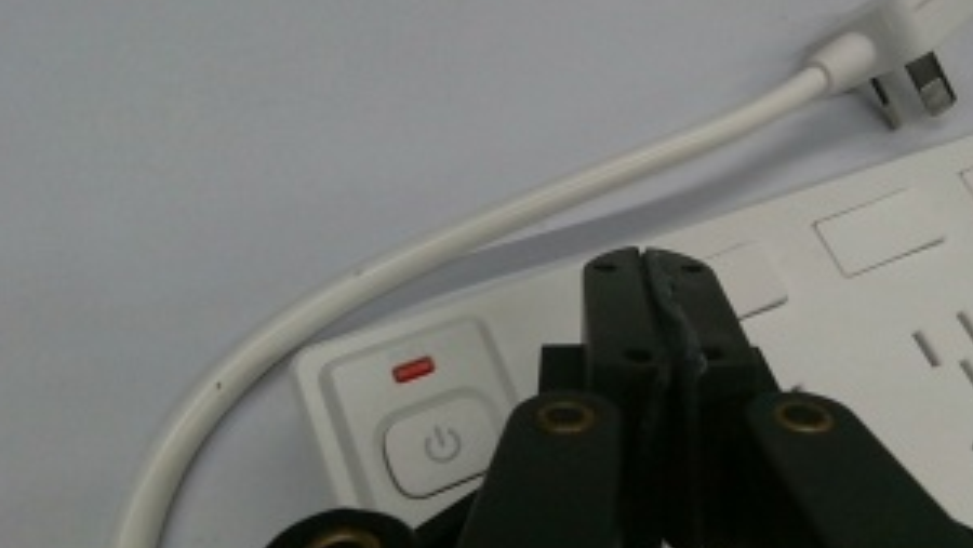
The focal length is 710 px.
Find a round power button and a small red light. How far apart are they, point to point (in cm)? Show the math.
Round power button: pixel (439, 445), depth ~ 11.4 cm
Small red light: pixel (413, 368), depth ~ 11.9 cm
Gap in the image plane ~ 1.3 cm
Depth gap = 11.9 - 11.4 = 0.5 cm
Total distance = sqrt(gap in the image plane**2 + depth gap**2) = sqrt(1.3**2 + 0.5**2) = 1.4 cm
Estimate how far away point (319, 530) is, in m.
0.06
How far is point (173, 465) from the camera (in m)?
0.13
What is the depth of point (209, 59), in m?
0.17
